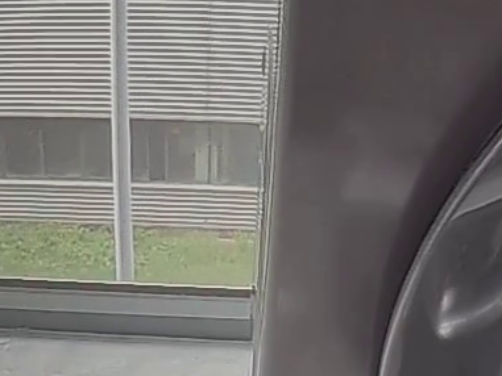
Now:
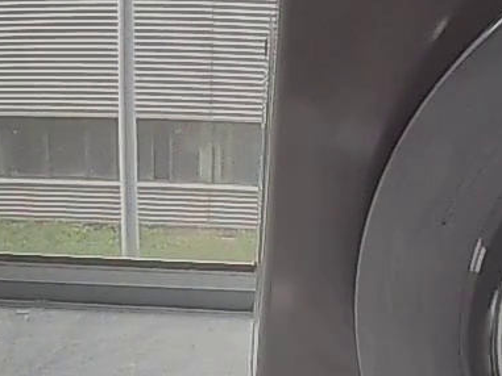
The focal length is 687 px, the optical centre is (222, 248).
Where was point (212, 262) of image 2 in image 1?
[207, 286]
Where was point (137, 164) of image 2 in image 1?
[130, 166]
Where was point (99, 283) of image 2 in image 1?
[85, 310]
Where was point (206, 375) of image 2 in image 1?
out of view
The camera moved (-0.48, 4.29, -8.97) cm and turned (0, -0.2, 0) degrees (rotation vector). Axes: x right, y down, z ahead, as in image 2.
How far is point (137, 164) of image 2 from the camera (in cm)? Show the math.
Match in image 1: (130, 166)
Lens distortion: small
Corrected for the turn = (130, 166) rotated by (0, 0.2, 0) degrees = (132, 166)
Disparity in x = 132 - 137 = -5 px, too small to triangulate
Estimated depth ≈ 122.2 cm
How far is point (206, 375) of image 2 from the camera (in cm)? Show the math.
Match in image 1: out of view, so can't triangulate
Estimated depth ≈ 109.2 cm
